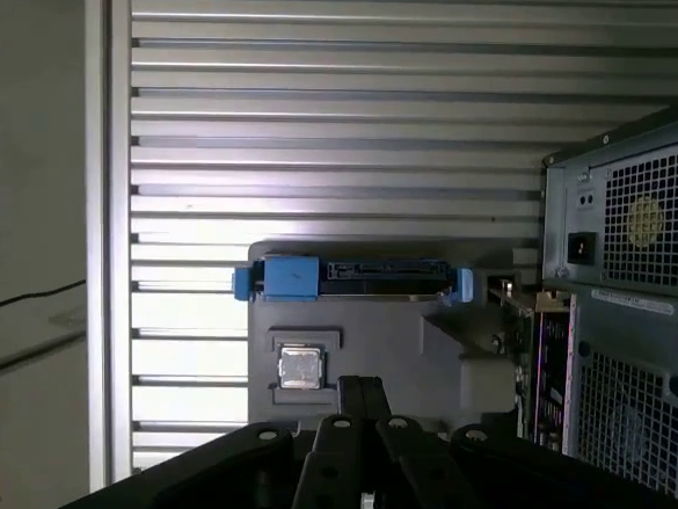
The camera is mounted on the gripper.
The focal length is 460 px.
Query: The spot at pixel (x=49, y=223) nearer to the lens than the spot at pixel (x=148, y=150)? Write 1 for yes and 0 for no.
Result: 0
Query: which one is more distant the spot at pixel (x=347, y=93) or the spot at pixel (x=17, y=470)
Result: spot at pixel (x=17, y=470)
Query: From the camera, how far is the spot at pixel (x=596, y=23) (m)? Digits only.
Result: 0.383
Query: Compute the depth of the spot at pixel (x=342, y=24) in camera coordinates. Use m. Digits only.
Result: 0.376
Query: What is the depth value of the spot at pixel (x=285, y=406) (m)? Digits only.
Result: 0.365
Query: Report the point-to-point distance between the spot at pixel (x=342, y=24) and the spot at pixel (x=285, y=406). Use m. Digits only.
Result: 0.313
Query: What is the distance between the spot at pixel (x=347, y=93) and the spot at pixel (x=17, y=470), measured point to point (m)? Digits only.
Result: 1.371
